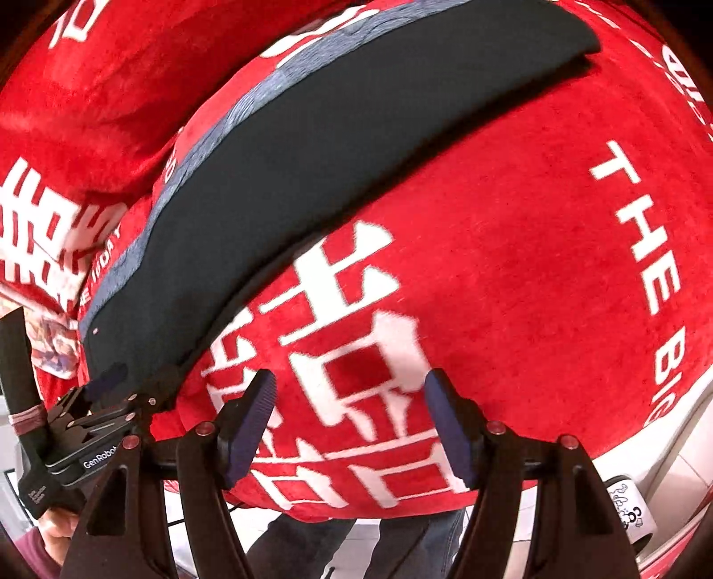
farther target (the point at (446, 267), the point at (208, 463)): The point at (446, 267)
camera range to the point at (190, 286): 214 millimetres
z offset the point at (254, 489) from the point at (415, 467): 64 millimetres
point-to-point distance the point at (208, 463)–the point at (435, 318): 123 millimetres
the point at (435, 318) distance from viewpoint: 141 millimetres
